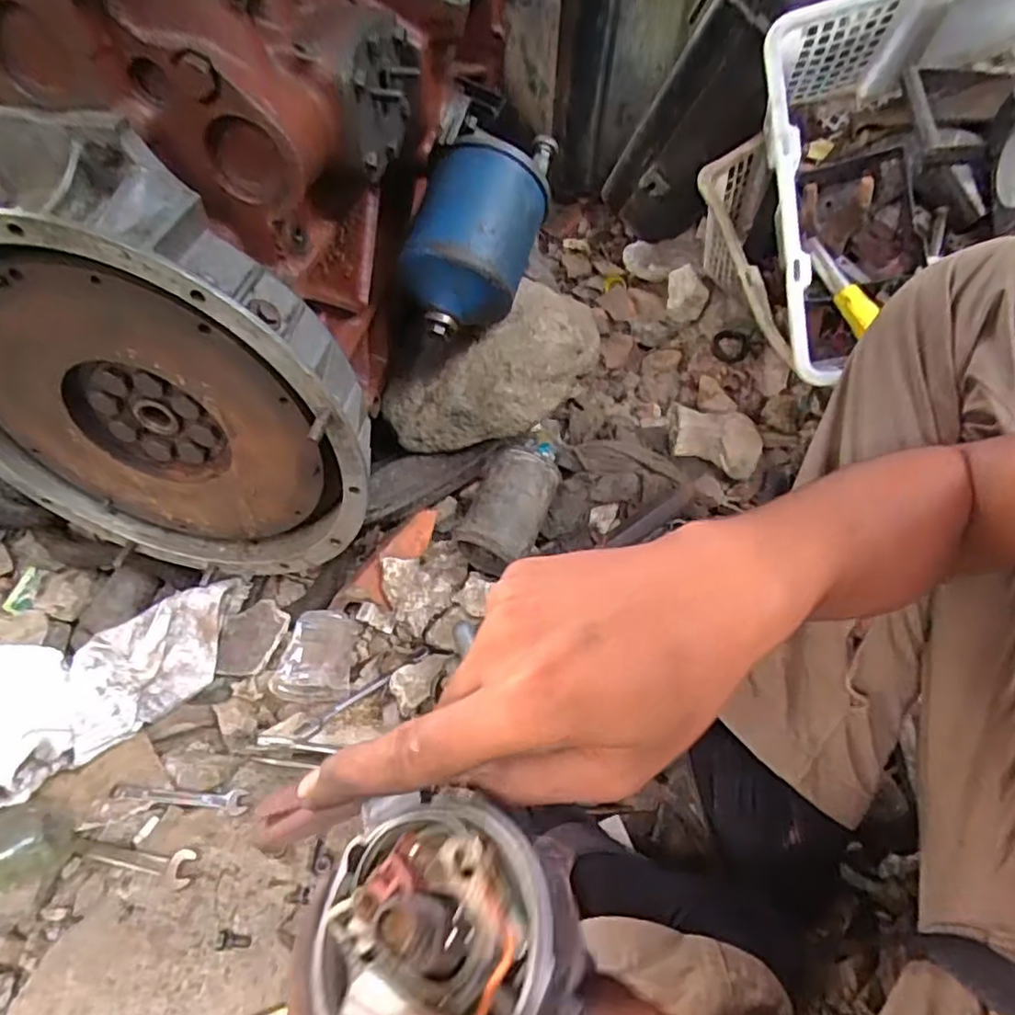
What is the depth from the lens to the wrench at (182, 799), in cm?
60.4
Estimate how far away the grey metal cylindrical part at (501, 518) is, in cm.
71.9
